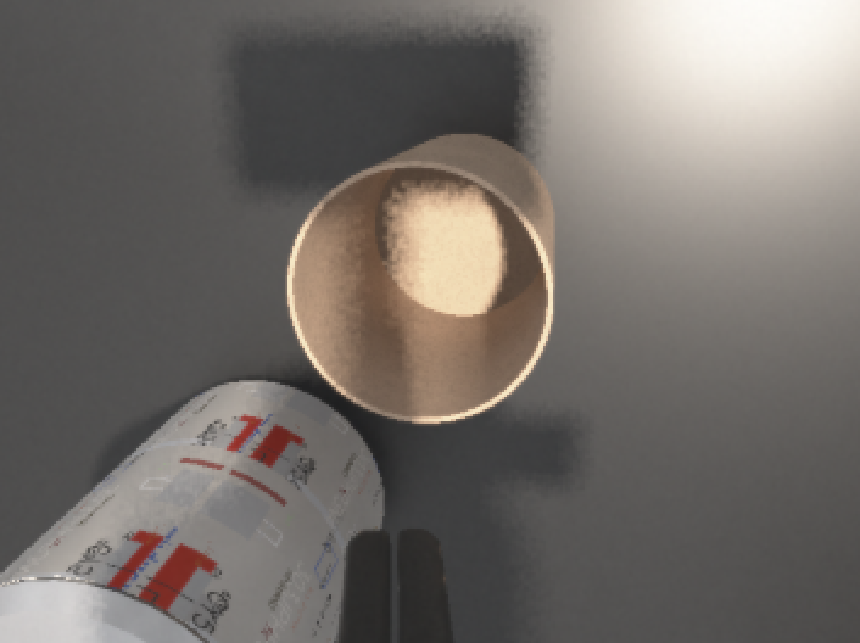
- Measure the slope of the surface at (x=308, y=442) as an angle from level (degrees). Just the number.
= 90
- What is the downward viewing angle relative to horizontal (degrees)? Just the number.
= 70
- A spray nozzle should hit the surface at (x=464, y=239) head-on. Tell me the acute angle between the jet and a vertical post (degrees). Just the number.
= 0
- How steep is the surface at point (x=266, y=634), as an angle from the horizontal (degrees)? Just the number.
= 90
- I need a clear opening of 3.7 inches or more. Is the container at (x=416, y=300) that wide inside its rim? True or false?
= false
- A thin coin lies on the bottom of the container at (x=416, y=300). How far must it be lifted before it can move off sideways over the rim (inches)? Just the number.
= 2.6
